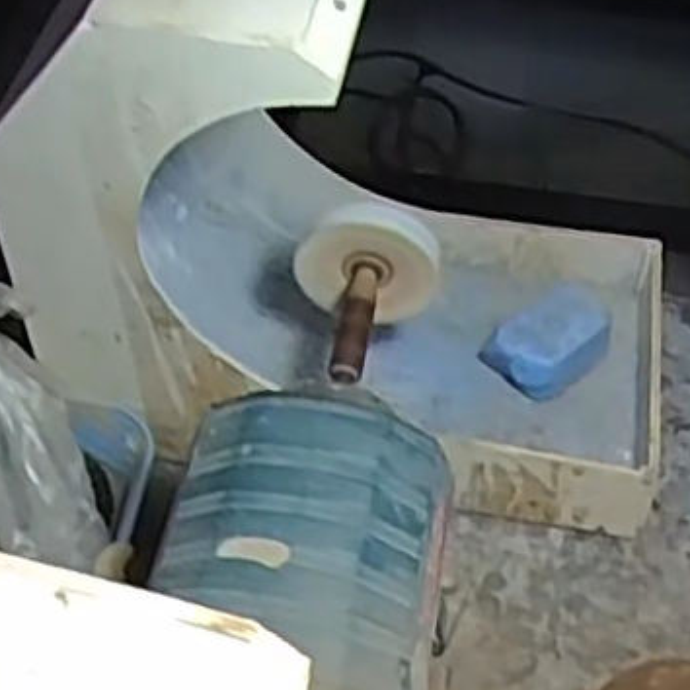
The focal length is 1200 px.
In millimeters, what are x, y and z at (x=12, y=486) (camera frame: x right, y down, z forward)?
(-177, 75, 641)

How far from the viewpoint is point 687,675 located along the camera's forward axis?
587 mm

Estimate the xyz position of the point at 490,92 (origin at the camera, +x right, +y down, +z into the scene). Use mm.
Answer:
(225, -391, 1835)

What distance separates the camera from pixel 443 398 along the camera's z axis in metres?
0.760

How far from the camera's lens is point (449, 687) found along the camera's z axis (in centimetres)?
65.3

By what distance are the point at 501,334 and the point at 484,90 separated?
1157mm

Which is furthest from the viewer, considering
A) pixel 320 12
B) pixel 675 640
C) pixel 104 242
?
pixel 675 640

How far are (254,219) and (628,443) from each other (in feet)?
0.941

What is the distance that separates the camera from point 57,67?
0.510 metres

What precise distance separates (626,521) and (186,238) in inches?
12.89

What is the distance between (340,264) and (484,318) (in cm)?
16.3

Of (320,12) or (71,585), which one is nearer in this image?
(71,585)

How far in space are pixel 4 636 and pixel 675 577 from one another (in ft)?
1.559

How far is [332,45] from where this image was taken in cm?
48.8

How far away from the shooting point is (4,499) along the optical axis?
25.32 inches

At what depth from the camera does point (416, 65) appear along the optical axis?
5.850ft

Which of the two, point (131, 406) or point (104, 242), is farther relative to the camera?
point (131, 406)

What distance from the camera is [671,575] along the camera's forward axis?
70.5 cm

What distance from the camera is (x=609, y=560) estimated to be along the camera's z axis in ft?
2.333

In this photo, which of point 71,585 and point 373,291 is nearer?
point 71,585

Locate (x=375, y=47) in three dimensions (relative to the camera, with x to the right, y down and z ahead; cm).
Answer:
(4.5, -44.2, 175.9)

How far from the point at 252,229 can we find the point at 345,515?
0.339m

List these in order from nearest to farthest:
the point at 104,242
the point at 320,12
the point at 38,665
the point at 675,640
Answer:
1. the point at 38,665
2. the point at 320,12
3. the point at 104,242
4. the point at 675,640
